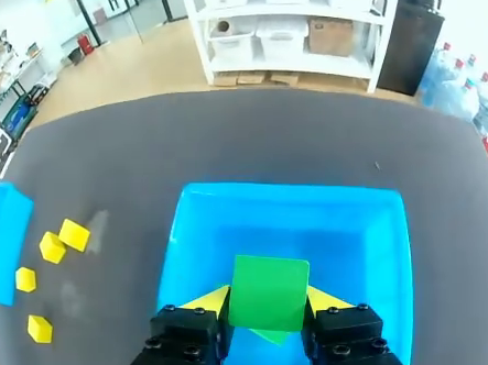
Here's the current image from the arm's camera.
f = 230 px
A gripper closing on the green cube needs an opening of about 3.4 cm.
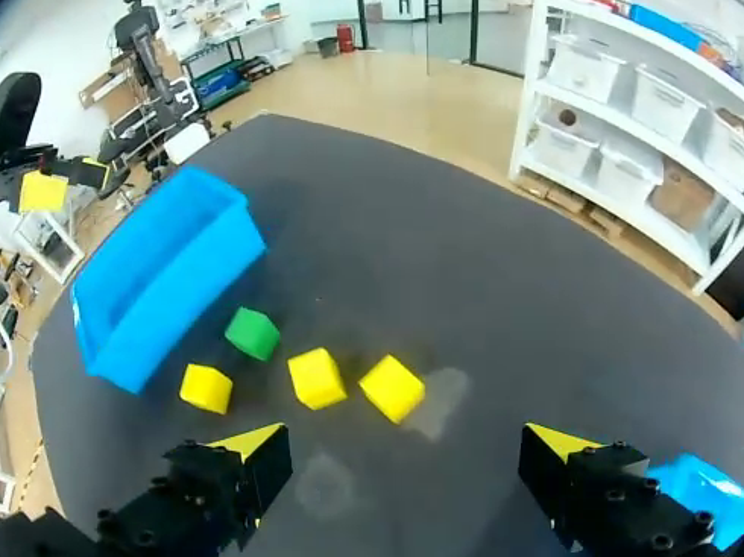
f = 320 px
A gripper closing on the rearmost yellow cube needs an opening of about 3.8 cm.
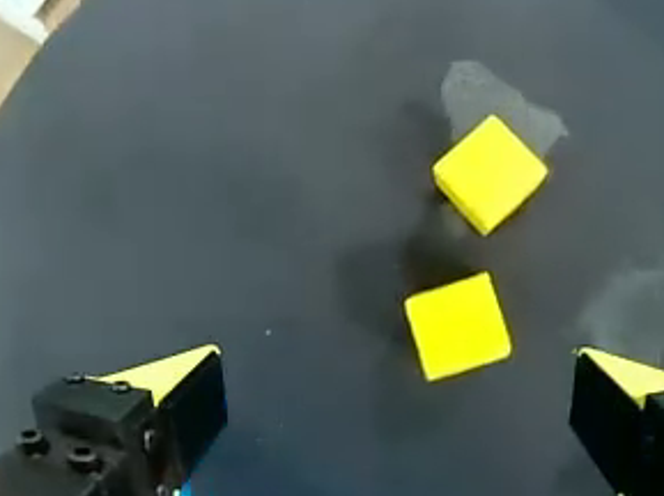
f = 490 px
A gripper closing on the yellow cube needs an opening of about 3.2 cm.
